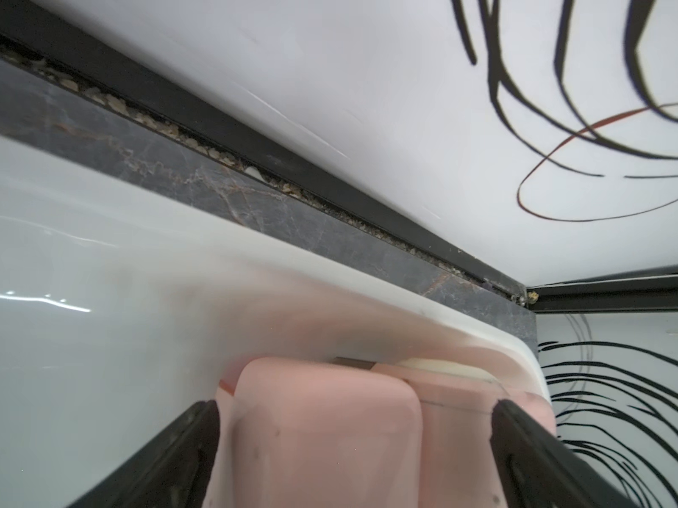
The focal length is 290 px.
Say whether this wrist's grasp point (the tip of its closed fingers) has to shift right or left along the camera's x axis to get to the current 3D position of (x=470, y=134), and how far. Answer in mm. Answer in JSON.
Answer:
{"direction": "right", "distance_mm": 76}

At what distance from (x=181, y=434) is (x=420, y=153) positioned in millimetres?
184

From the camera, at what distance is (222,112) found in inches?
6.96

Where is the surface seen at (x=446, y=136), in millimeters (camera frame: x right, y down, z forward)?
(68, -69, 175)

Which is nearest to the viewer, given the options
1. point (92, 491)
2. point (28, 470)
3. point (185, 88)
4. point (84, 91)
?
point (92, 491)

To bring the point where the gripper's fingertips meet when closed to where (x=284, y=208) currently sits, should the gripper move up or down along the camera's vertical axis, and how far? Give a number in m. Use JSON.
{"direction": "up", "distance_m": 0.076}

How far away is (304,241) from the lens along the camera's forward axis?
17.3cm

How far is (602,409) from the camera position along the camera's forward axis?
0.321 meters

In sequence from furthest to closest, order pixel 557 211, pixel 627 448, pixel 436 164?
pixel 627 448, pixel 557 211, pixel 436 164

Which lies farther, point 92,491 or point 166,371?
point 166,371

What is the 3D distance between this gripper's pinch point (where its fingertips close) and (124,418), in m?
0.086

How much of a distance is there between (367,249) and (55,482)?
0.169m

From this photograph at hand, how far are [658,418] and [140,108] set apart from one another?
522 mm

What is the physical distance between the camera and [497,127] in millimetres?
165

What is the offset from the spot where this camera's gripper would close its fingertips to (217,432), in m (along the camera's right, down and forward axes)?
(-0.046, 0.005, 0.002)

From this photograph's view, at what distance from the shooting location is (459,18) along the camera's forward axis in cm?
11.9

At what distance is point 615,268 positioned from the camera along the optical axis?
1.007 feet

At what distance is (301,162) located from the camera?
203 mm

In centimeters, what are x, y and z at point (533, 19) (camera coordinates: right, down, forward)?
(8.3, -9.3, 11.6)

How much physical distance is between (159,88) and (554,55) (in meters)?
0.200

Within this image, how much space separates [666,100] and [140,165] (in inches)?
10.25

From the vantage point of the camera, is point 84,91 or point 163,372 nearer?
point 163,372

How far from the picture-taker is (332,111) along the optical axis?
169mm

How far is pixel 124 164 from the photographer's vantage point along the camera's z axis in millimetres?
129

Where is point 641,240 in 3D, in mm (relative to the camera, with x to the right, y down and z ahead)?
(285, -12, 251)

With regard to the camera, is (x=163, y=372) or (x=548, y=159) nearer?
(x=163, y=372)

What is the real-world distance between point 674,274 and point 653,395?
12.6 cm
